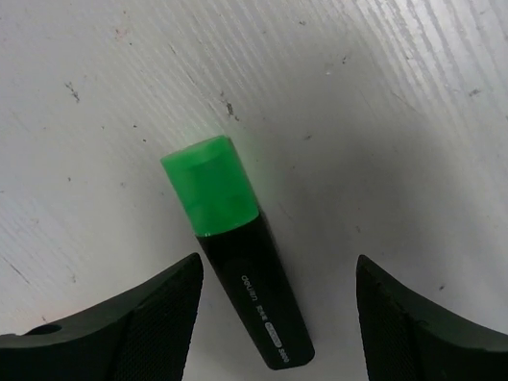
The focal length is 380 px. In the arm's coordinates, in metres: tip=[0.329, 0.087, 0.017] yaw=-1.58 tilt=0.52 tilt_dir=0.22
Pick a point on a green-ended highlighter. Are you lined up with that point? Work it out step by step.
Green-ended highlighter: pixel (237, 259)
Spot straight below the gripper: (277, 263)
Offset right in the image ≈ -0.015 m
Offset up in the image ≈ 0.003 m
Image right, in the arm's axes = (cos(yaw), sin(yaw)) = (cos(-1.58), sin(-1.58)) = (-0.009, -1.000)
Image up, in the arm's axes = (-sin(yaw), cos(yaw)) = (1.000, -0.009)
Move = offset right · image right + offset up · image up = -0.015 · (-0.009, -1.000) + 0.003 · (1.000, -0.009) = (0.003, 0.015) m
Target = tip + move = (0.329, 0.087) + (0.003, 0.015) = (0.332, 0.102) m
Distance to move = √(0.003² + 0.015²) = 0.015 m
Lined up (within 0.02 m)? 0.015 < 0.02, so yes
